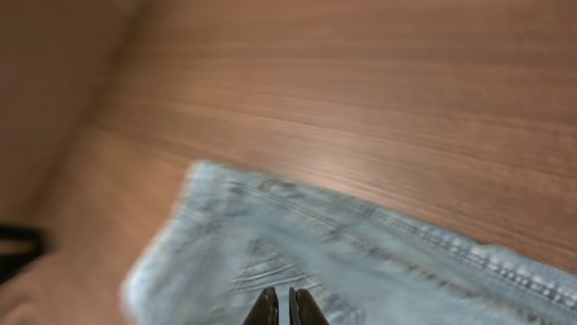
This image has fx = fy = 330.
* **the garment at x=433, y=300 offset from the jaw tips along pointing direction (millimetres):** 93
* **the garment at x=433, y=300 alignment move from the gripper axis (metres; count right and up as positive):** (0.09, -0.09)
